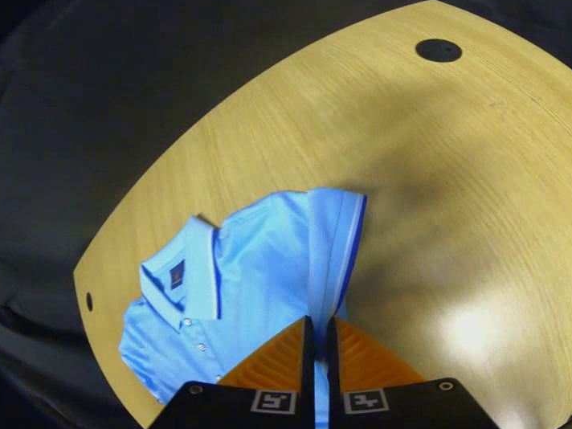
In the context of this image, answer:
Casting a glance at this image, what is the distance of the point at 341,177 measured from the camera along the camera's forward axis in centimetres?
21.4

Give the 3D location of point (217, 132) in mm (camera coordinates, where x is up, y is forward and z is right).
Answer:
(118, 310, -91)

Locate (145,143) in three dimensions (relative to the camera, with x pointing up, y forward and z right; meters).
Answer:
(0.117, 0.330, -0.211)

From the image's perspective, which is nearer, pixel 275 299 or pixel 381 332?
pixel 381 332

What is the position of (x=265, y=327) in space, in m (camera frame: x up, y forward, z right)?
(-0.109, 0.203, -0.020)

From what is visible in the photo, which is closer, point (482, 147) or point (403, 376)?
point (403, 376)

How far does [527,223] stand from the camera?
0.424 ft

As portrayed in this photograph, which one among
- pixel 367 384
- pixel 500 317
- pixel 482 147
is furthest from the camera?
pixel 482 147

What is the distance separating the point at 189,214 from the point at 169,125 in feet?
0.50

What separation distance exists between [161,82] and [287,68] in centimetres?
16.0

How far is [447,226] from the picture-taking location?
6.40 inches

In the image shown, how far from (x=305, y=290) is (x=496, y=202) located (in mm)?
167

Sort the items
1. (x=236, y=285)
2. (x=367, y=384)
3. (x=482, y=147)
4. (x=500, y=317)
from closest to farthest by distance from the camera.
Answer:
(x=367, y=384) < (x=500, y=317) < (x=482, y=147) < (x=236, y=285)

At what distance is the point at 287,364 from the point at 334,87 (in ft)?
0.91

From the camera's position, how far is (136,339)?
0.30 meters

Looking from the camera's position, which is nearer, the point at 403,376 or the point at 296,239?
the point at 403,376

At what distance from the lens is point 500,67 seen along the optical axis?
0.15 metres

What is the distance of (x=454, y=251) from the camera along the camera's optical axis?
6.15 inches

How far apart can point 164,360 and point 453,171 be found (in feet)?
1.30

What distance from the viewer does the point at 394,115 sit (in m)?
0.20

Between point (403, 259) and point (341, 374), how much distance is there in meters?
0.12

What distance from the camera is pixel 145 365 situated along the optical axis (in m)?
0.29

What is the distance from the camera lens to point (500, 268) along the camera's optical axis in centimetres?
13.4
